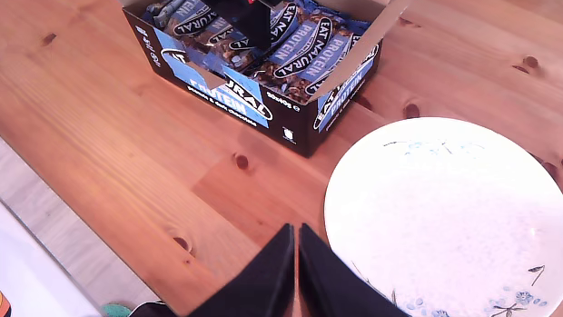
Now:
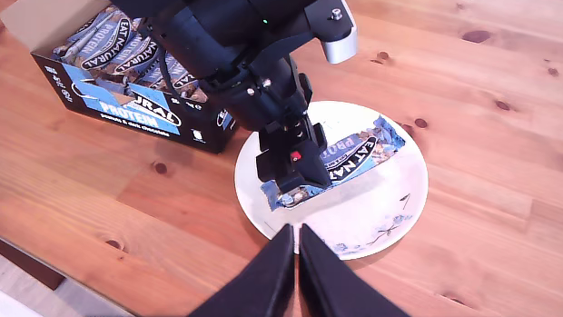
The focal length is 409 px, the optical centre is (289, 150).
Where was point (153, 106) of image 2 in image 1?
[245, 94]
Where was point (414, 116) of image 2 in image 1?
[562, 154]
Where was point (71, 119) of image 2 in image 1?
[156, 84]
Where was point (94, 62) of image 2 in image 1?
[188, 27]
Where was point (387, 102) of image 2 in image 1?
[527, 127]
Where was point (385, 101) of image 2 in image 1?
[525, 125]
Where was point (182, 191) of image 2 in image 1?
[261, 195]
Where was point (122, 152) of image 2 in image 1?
[203, 134]
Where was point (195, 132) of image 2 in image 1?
[287, 131]
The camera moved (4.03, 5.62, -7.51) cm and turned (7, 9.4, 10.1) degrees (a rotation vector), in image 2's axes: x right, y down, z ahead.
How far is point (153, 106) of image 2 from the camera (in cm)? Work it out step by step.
In image 1: (245, 94)
Lens distortion: small
Corrected for the turn = (245, 94) rotated by (-7, -9.4, -10.1) degrees = (171, 158)
Shift in y = 158 - 106 = 52 px
Pixels from centre = 158 - 150 = 8 px
Depth = (focal length * move down - pixels from centre * move ahead) / shift = (409 * 5.62 - 8 * (-7.51)) / 52 = (2298.58 - (-60.08)) / 52 = 2358.66 / 52 = 45.4 cm
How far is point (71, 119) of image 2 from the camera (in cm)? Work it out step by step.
In image 1: (156, 84)
Lens distortion: small
Corrected for the turn = (156, 84) rotated by (-7, -9.4, -10.1) degrees = (73, 163)
Shift in y = 163 - 119 = 44 px
Pixels from centre = 163 - 150 = 13 px
Depth = (focal length * move down - pixels from centre * move ahead) / shift = (409 * 5.62 - 13 * (-7.51)) / 44 = (2298.58 - (-97.63)) / 44 = 2396.21 / 44 = 54.5 cm
